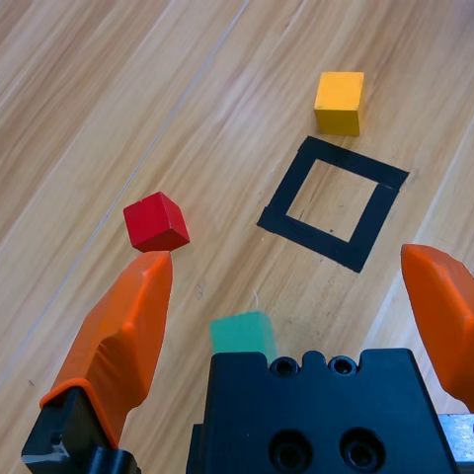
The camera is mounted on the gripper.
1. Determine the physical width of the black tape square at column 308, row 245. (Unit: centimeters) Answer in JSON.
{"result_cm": 10.0}
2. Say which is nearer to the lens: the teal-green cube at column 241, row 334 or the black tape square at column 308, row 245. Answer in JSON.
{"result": "teal-green cube"}
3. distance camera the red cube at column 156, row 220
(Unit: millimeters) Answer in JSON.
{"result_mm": 340}
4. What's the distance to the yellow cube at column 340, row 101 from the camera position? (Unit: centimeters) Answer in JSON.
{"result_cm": 33.5}
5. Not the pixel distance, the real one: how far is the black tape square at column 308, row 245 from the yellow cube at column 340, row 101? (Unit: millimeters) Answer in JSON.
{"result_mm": 128}
